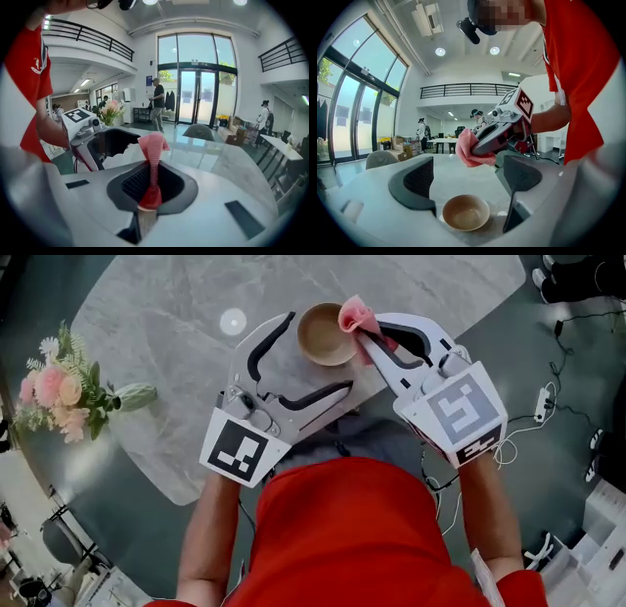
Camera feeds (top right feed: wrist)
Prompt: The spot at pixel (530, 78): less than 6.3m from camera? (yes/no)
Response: Yes.

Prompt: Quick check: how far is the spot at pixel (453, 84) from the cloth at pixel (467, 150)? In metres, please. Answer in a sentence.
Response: The distance is about 4.17m.

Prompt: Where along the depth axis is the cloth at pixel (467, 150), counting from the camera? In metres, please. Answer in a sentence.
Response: That's 0.14m.

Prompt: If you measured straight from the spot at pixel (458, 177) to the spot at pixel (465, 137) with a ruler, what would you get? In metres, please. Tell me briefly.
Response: Approximately 0.33m.

